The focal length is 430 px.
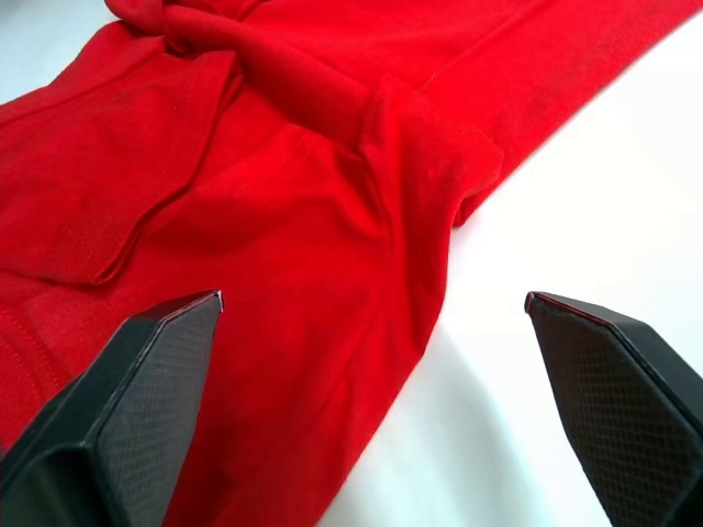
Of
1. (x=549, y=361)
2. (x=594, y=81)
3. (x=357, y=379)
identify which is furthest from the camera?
(x=594, y=81)

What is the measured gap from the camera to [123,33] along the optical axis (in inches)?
9.46

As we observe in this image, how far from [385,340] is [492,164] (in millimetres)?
72

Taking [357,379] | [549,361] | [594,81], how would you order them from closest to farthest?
[549,361]
[357,379]
[594,81]

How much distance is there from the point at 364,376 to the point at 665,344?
0.085 metres

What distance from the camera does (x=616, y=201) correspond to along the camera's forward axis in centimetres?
15.9

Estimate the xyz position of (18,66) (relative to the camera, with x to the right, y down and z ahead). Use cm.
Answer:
(-19.5, -11.3, 25.4)

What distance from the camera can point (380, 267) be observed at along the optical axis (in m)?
0.150

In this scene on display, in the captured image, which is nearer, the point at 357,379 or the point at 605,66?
the point at 357,379

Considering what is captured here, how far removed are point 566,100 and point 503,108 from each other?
0.089 ft

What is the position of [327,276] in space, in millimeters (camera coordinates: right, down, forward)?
(-8, 6, 151)

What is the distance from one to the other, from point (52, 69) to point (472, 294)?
0.262 metres

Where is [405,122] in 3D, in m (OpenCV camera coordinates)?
(0.021, -0.051, 0.162)

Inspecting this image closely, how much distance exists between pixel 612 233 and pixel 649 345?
0.326 feet

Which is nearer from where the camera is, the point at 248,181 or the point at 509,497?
the point at 509,497

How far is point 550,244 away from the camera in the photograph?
152 mm

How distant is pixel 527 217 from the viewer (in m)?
0.158

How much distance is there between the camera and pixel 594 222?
156mm

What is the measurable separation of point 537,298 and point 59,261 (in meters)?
0.169

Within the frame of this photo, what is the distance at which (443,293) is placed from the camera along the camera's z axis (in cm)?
14.2

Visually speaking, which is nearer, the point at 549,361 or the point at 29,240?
the point at 549,361

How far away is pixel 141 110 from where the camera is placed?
198mm

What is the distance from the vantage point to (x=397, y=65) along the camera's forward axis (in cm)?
20.4
